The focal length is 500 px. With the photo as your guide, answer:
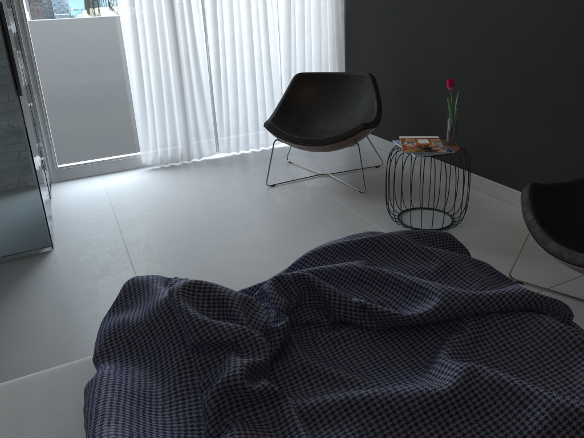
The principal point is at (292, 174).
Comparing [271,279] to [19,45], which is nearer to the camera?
[271,279]

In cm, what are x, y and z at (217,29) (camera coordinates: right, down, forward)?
(-57, -110, 384)

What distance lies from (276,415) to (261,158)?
10.8 feet

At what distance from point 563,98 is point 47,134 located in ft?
11.0

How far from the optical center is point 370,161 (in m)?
3.90

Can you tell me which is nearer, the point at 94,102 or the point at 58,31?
the point at 58,31

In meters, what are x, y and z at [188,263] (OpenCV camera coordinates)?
(-0.52, 0.45, 2.51)

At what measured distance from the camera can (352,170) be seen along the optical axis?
3700mm

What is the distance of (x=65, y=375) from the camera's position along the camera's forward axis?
3.79 ft

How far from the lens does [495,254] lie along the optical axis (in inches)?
97.1

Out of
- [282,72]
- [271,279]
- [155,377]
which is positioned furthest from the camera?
[282,72]

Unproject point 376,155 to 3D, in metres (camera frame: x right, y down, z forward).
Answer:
(0.68, -0.14, 4.03)

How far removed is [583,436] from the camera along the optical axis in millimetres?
805

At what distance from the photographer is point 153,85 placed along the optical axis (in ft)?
12.6

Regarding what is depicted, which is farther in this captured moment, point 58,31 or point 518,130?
point 58,31

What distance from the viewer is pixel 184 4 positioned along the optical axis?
376 centimetres

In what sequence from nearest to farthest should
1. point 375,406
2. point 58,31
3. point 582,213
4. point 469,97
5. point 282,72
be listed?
1. point 375,406
2. point 582,213
3. point 469,97
4. point 58,31
5. point 282,72

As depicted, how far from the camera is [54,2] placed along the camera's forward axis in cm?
349

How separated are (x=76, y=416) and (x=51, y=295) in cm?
141

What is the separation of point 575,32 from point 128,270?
248cm

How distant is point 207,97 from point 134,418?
3.36 meters

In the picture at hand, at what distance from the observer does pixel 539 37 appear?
8.66 feet

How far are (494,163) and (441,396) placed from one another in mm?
2461
